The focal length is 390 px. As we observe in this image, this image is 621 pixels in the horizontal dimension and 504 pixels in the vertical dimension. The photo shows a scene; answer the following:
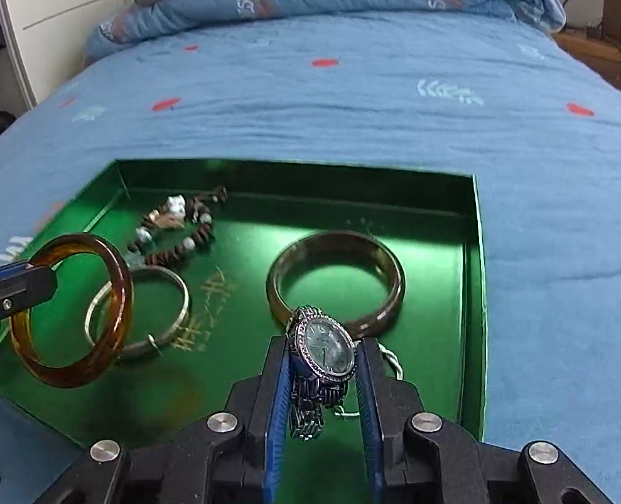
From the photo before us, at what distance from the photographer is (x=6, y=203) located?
1.224 ft

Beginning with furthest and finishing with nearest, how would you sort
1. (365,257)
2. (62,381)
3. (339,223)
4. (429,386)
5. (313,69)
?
(313,69)
(339,223)
(365,257)
(429,386)
(62,381)

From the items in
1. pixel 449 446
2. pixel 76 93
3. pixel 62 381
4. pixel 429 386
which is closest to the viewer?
pixel 449 446

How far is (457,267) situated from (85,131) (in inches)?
21.37

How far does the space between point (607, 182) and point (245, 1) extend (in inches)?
42.07

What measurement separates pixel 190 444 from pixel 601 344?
8.10 inches

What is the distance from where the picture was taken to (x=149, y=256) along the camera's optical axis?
0.24 m

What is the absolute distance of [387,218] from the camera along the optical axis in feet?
0.85

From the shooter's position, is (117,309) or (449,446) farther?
(117,309)

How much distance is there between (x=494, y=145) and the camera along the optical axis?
1.080 ft

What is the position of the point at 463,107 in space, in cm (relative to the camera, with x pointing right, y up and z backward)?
(17.5, 16.6, -40.0)

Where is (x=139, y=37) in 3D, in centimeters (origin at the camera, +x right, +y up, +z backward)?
(-57.3, 70.5, -105.2)

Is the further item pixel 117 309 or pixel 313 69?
pixel 313 69

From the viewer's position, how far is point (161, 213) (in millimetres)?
272

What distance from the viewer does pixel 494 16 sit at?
2.851 feet

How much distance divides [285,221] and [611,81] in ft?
4.60

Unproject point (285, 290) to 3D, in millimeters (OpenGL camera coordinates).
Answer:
(-14, -22, -222)

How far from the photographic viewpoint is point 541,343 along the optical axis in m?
0.17

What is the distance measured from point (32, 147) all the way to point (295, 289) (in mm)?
569

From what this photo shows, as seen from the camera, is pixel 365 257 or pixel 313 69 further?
pixel 313 69

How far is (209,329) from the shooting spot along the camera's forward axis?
20.6 centimetres

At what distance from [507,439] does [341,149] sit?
27.7 cm

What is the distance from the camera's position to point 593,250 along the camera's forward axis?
0.700ft
